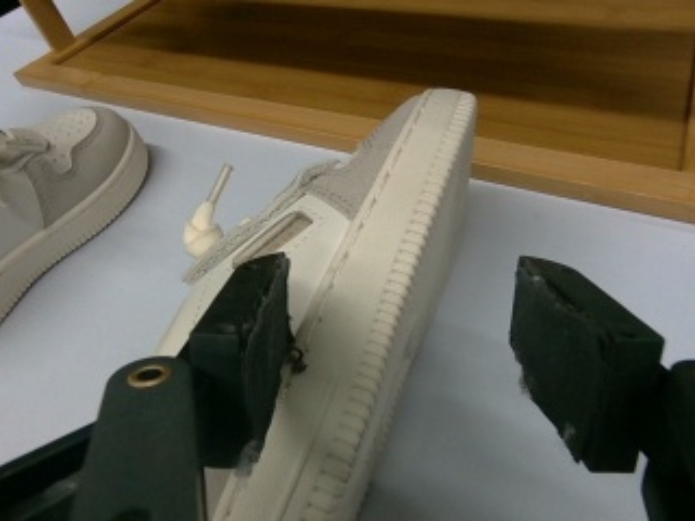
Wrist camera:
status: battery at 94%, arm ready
Note to self: check how much farther the surface at <361, 118> is from the camera than the surface at <385, 239>. Tell me briefly.
Around 5.4 in deeper.
Depth ordering question: the surface at <166, 81> in front of the spot near <552, 87> relative to the camera? (Y/N)
N
Estimate depth: the surface at <124, 252>. Tell me briefly.
Approximately 9.1 in.
Let me know the depth of the surface at <572, 66>. Tell me briefly.
Looks like 10.4 in.
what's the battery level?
94%
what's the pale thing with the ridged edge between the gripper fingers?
a shoe, like a sneaker
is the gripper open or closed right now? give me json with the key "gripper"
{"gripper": "open"}
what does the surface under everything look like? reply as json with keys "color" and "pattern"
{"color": "white", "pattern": "plain"}
